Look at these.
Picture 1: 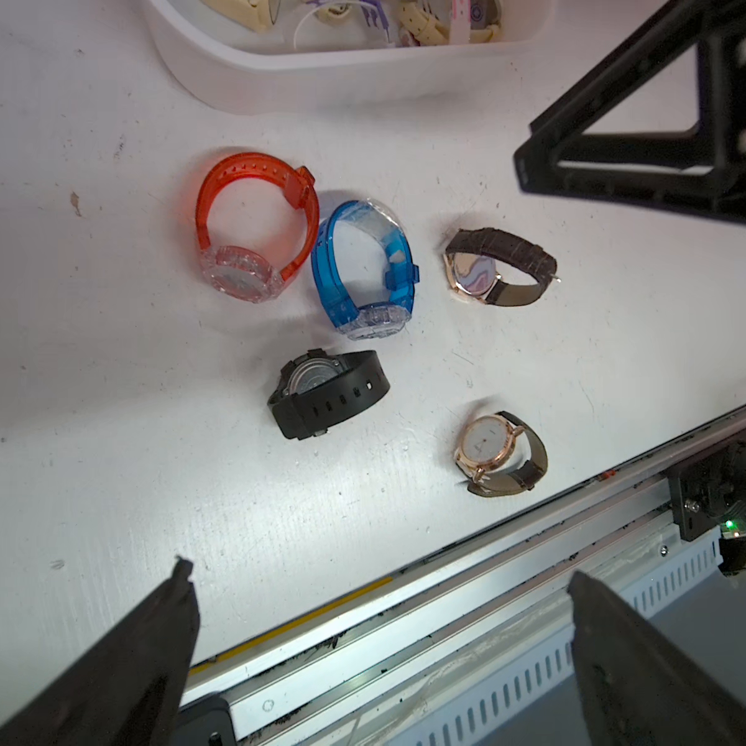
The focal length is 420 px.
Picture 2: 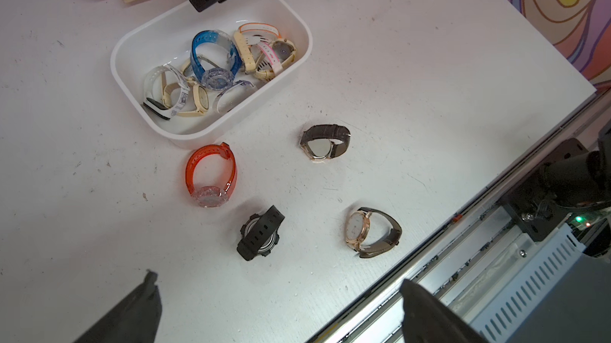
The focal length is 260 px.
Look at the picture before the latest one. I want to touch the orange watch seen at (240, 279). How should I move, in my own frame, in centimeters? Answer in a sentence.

The move is 7.0 centimetres to the left, 2.9 centimetres up and 14.6 centimetres forward.

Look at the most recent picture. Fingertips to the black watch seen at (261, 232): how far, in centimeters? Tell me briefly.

Something like 17.4 centimetres.

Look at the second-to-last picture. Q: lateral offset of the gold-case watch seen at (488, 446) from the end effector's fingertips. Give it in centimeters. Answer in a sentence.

I'd say 7.4 centimetres to the right.

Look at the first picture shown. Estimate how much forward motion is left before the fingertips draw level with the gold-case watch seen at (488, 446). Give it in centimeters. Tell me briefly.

16.4 centimetres in the pointing direction.

